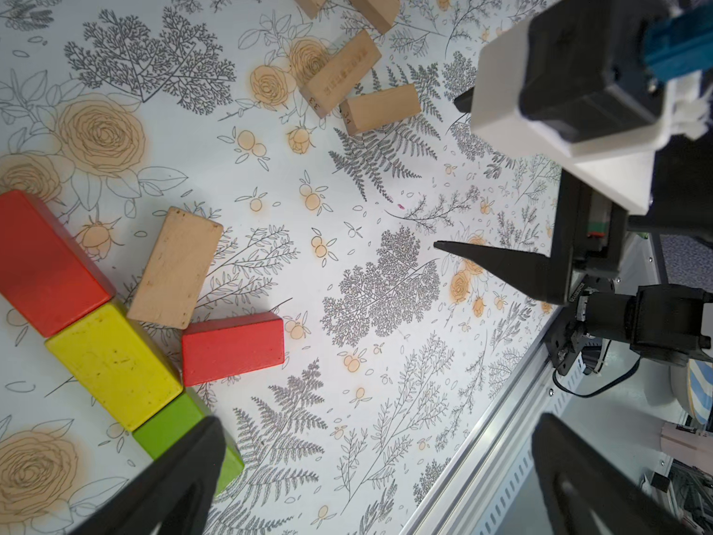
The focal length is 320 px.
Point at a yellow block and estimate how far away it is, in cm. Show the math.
Location: (106, 349)
Opposite edges: (78, 321), (161, 408)
Size in pixels = √((161 − 78)² + (408 − 321)²) = 120 px
True size ≈ 5.8 cm
Distance = focal length × true size / size in pixels = 320 × 5.8 / 120 = 15.5 cm
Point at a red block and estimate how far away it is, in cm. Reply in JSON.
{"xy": [238, 344], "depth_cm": 19.4}
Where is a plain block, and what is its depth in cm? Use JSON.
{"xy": [181, 256], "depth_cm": 17.7}
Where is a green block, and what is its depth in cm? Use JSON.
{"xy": [184, 411], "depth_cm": 17.8}
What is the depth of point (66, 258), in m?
0.151
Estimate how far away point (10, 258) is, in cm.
14.1
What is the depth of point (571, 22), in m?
0.090
